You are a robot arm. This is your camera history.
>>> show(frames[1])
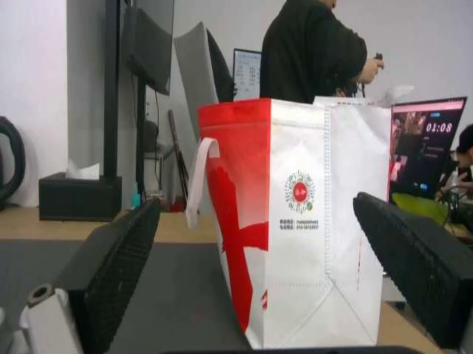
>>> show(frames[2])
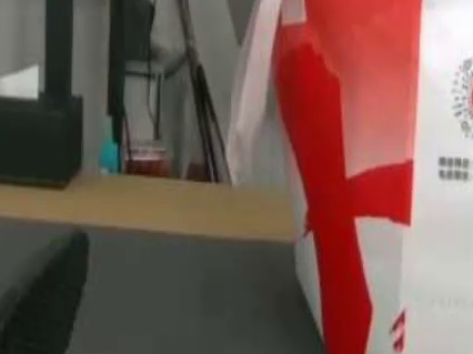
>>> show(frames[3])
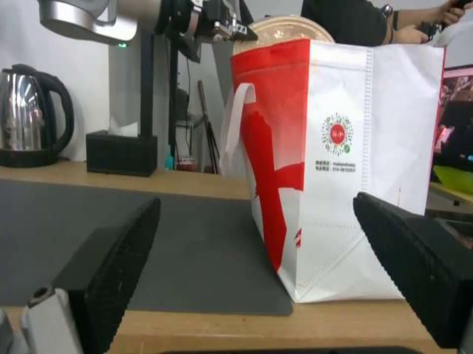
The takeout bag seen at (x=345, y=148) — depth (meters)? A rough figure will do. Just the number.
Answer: 0.33
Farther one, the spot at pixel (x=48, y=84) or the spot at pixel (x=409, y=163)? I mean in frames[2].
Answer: spot at pixel (x=48, y=84)
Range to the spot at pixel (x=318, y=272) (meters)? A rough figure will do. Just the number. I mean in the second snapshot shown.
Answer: 0.39
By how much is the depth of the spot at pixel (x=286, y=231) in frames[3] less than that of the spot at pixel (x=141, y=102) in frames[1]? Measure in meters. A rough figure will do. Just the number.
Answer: 1.05
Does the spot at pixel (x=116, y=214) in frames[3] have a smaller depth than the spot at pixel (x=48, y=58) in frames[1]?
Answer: yes
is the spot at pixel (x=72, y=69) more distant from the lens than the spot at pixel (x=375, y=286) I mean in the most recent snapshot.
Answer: yes
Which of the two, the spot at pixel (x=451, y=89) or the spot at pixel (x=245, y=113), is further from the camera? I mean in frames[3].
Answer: spot at pixel (x=451, y=89)
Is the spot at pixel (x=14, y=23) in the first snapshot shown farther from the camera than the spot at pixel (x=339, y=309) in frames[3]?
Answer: yes
